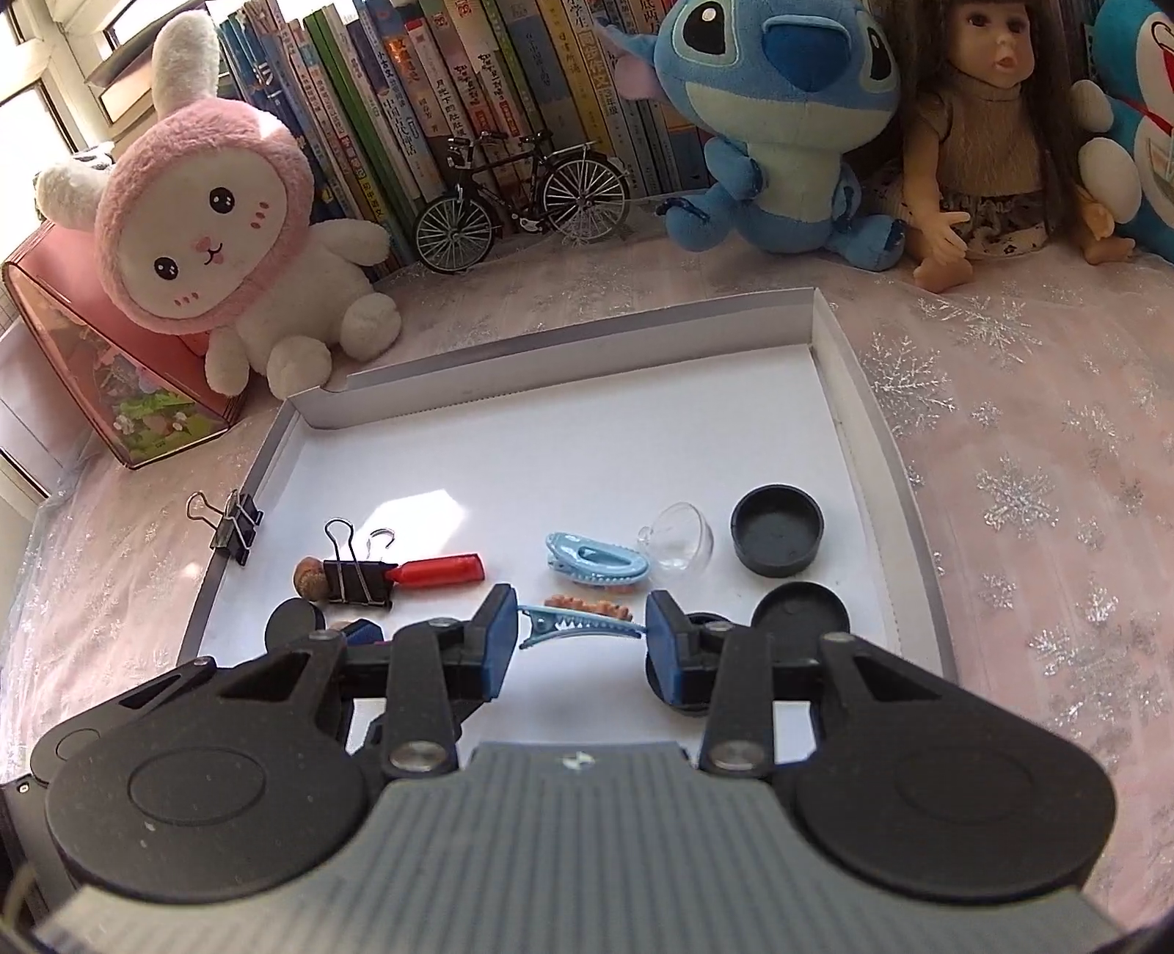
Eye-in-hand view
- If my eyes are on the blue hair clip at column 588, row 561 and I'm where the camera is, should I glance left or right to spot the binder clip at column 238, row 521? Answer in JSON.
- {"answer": "left"}
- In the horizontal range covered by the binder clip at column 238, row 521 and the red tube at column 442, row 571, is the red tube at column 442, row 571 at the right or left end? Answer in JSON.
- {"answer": "right"}
